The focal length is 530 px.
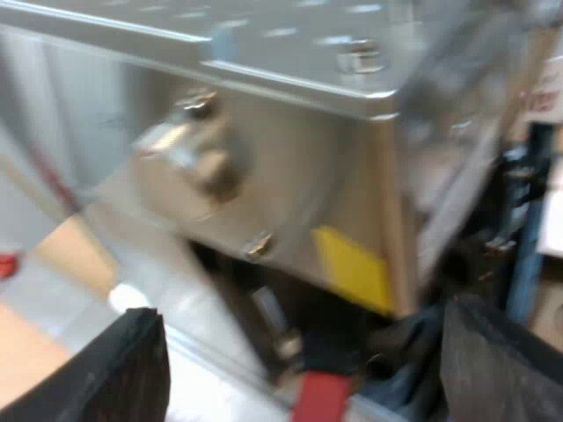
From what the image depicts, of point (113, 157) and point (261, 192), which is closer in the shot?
point (261, 192)

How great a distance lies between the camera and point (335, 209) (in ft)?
0.57

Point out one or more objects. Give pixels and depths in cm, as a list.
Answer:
- espresso machine [290,167]: 17.1 cm

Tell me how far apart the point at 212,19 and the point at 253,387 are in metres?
0.27

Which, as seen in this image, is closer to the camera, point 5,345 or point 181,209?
point 181,209

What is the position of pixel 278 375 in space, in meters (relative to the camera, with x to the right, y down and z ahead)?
(-0.007, 0.105, 0.370)

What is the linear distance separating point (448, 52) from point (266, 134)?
0.06 metres

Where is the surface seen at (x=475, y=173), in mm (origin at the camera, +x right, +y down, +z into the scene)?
(76, -21, 218)

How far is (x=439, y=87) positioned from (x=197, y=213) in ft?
0.36

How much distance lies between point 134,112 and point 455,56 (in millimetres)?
117

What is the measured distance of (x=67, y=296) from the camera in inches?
18.13

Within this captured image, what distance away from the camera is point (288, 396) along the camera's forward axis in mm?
362

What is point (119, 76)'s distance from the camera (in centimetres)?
19.0

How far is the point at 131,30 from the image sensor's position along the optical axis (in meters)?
0.17

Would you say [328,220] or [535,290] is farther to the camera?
[535,290]

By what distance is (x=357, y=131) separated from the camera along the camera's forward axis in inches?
5.57

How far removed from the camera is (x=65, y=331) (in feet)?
1.43

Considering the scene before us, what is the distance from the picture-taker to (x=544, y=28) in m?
0.24
